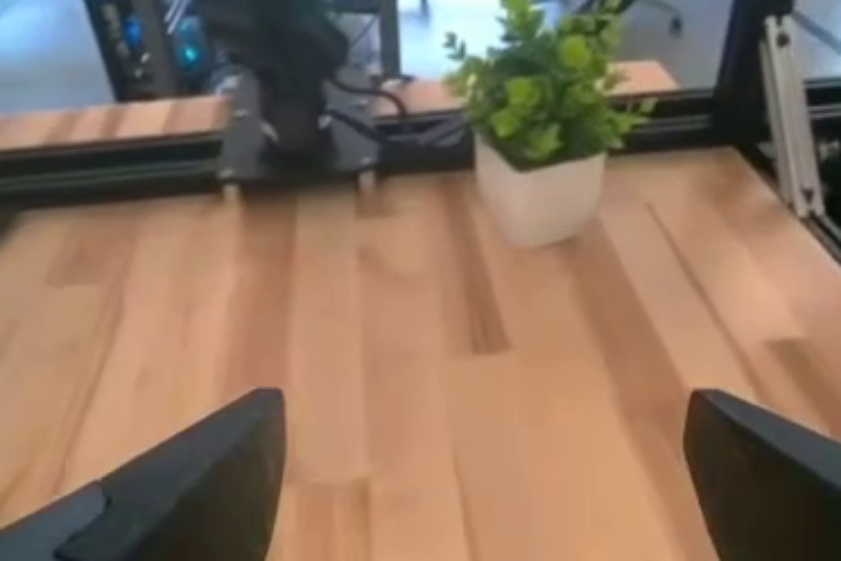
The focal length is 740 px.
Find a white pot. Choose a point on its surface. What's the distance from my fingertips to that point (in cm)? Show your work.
Where the fingertips would meet: at (500, 422), depth ~ 11.0 cm
White pot: at (541, 200), depth ~ 47.5 cm
Ahead = object depth - fingertip depth = 47.5 - 11.0 = 36.5 cm
Right of the fingertips ~ 6.1 cm
Down from the fingertips ~ -8.0 cm
Distance = sqrt(ahead**2 + right**2 + down**2) = sqrt(36.5**2 + 6.1**2 + (-8.0)**2) = 37.9 cm
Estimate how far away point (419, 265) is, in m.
0.498
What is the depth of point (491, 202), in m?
0.514
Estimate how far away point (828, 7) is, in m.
3.014
